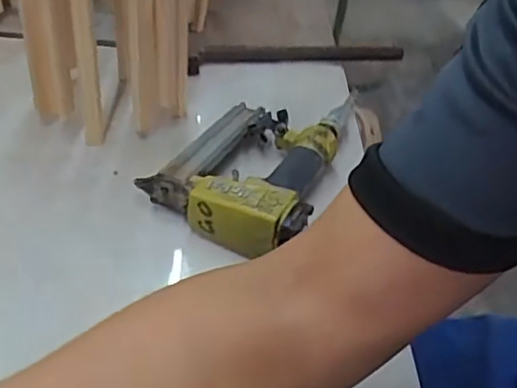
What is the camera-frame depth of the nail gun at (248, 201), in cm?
57.3
